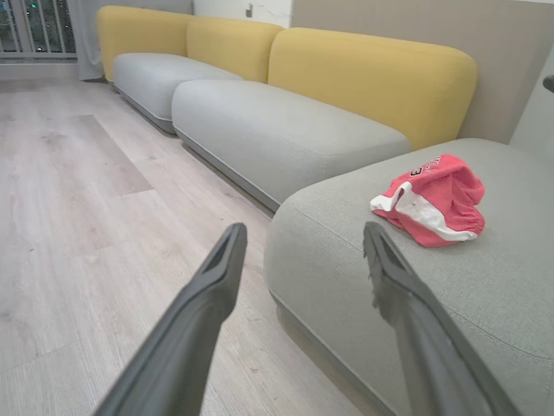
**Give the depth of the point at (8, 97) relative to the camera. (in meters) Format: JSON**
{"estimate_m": 2.272}

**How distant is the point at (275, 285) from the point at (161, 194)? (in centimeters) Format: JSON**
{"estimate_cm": 78.5}

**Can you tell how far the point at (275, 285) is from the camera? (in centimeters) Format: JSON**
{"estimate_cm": 67.1}

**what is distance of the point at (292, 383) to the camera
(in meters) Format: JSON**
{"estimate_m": 0.631}

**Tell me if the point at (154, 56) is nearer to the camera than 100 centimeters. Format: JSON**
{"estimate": false}

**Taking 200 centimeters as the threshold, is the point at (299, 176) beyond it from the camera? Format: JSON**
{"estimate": false}

